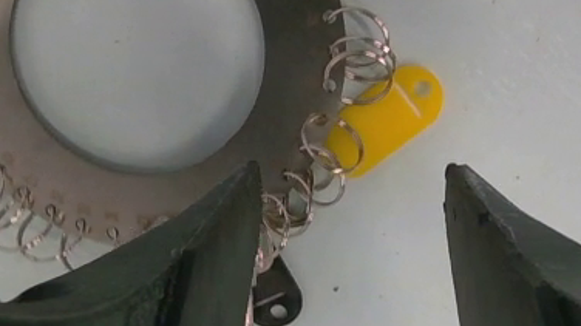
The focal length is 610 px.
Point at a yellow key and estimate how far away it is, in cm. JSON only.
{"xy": [383, 119], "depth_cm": 20.7}
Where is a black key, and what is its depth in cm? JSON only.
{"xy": [272, 302], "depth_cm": 22.2}
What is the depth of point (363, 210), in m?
0.22
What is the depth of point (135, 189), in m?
0.21
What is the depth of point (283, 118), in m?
0.20
